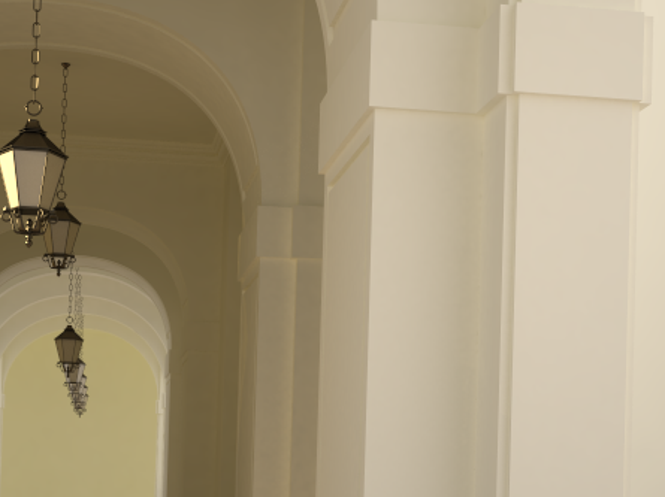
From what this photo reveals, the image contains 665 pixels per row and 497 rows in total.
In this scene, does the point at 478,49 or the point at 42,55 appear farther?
the point at 42,55

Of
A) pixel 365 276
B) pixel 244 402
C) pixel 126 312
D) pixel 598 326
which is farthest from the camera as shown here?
pixel 126 312

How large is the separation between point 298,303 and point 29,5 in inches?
132

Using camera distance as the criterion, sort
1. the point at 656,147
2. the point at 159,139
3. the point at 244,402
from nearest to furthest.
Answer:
the point at 656,147
the point at 244,402
the point at 159,139

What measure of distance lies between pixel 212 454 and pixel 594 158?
1346 centimetres

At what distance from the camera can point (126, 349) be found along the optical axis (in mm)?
45392

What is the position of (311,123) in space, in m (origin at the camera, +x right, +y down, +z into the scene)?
(-0.18, -1.02, 11.11)

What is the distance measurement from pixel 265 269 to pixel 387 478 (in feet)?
15.8

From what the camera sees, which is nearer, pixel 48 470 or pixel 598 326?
pixel 598 326

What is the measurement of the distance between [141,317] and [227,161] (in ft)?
47.1

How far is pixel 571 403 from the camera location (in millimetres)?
6104

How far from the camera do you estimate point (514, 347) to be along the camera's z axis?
20.0 ft

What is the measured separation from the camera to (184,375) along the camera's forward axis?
1973cm

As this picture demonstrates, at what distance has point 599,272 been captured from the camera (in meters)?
6.23

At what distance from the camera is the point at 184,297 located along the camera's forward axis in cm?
1988

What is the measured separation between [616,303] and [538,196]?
24.5 inches

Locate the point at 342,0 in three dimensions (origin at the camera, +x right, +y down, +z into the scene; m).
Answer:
(0.05, -1.34, 7.48)

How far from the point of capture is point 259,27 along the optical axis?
37.0 feet

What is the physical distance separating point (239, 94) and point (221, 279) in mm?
8333

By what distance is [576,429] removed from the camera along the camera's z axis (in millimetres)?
6085

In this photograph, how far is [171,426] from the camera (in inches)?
921

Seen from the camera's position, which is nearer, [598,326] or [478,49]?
[598,326]

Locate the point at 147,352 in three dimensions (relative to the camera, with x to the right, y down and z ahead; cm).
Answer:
(-571, 321, 4012)
